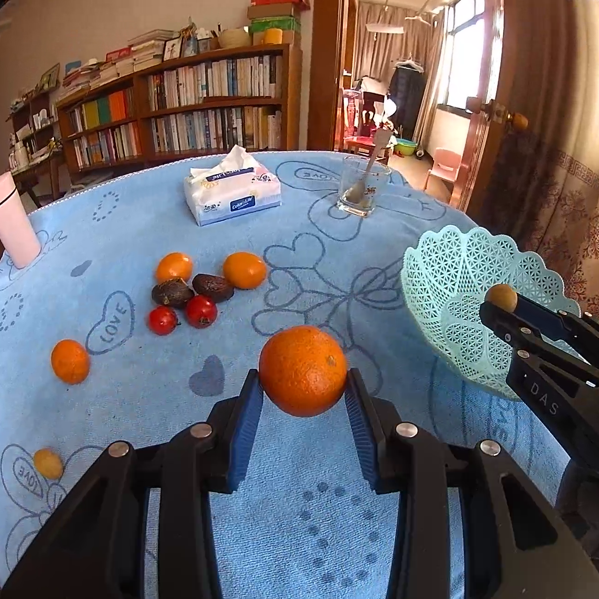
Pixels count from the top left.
1. Someone named the side of the tissue pack that the small yellow-tan fruit located at (502, 296) is on and got it right. Which side did they name, right or left?
right
2. Sweeping the small yellow-tan fruit located at (502, 296) farther from the tissue pack: fingers go on which side of the small yellow-tan fruit located at (502, 296), left or right, in the camera view?
left
3. If the camera faces along -z, as in OpenGL, which would have the larger z coordinate, the tissue pack or the big orange located at (302, 367)?
the big orange
4. If y counts upward from the bottom of the image, does max(y of the small yellow-tan fruit located at (502, 296), y of the tissue pack) equal the y of the small yellow-tan fruit located at (502, 296)?
no
